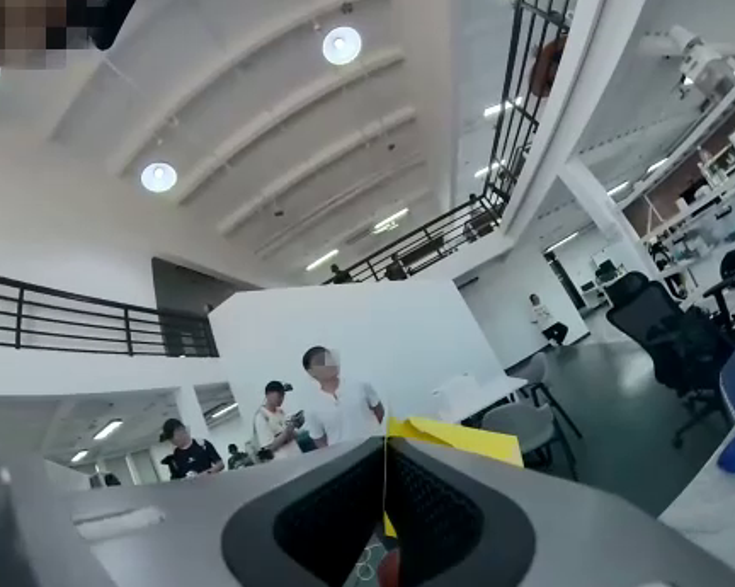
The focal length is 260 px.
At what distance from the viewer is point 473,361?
293.2 cm

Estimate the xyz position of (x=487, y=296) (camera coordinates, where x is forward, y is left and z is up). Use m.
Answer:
(4.945, -2.457, -0.047)

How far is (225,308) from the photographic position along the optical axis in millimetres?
4077

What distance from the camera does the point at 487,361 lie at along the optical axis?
9.480ft

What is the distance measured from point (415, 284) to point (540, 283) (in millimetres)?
3263

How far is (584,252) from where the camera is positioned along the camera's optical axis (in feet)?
16.84

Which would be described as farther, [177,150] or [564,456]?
[177,150]

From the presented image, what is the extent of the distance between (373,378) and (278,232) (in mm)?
5082

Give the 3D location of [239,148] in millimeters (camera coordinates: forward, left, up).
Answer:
(4332, 2431, 2716)

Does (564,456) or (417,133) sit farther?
(417,133)

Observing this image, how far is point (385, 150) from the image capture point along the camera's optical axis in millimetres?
5740

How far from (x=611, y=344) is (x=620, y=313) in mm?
2752

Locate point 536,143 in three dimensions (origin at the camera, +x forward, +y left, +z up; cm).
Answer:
(235.9, -186.9, 174.6)

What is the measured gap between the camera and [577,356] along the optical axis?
11.066ft

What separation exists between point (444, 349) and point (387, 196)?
545.9 centimetres

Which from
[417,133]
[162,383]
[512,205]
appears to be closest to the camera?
[162,383]

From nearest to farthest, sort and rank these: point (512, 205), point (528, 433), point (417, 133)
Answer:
point (528, 433), point (512, 205), point (417, 133)

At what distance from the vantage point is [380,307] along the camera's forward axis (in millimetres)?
3393

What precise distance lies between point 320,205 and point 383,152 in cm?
204.6

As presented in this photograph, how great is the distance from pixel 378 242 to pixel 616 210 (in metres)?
7.08

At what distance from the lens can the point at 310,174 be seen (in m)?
5.57

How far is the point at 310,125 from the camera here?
15.221ft

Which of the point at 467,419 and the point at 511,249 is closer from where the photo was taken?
the point at 467,419
